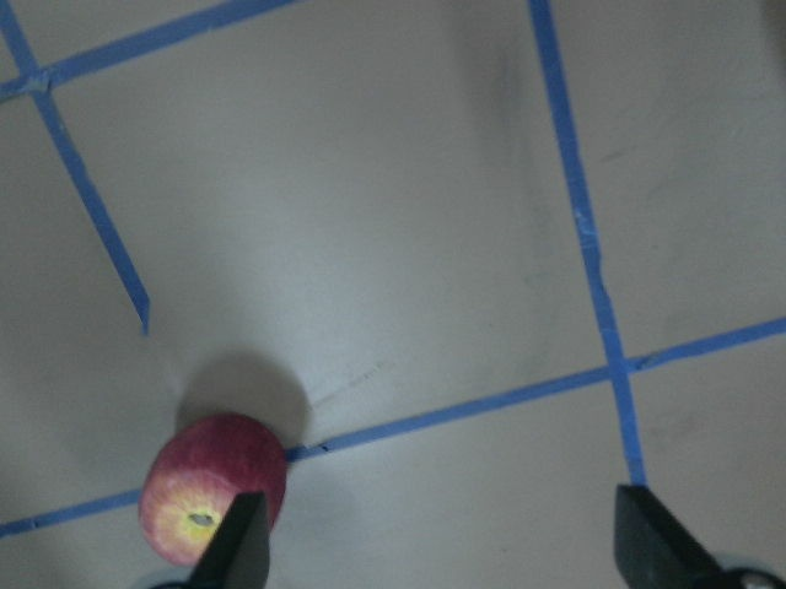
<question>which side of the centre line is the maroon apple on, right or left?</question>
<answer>Left</answer>
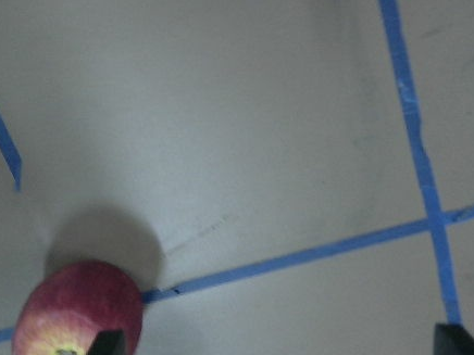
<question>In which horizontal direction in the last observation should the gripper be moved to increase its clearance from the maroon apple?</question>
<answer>Right</answer>
